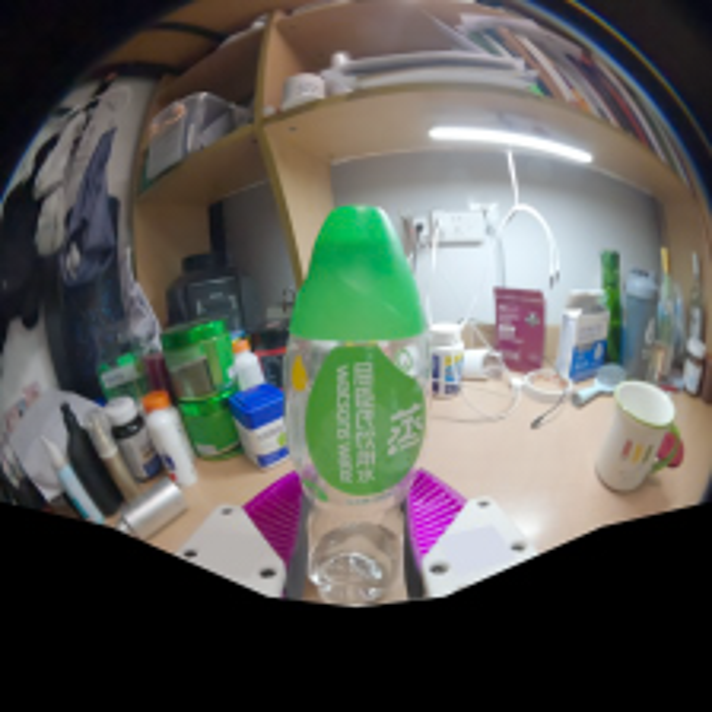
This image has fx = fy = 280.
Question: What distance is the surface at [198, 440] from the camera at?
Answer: 30.0 centimeters

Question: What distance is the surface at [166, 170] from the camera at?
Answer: 33.7 centimeters

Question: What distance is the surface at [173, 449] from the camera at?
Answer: 24.9 centimeters

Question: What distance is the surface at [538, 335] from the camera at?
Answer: 42.3 centimeters

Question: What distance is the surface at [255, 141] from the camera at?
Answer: 32.9 centimeters

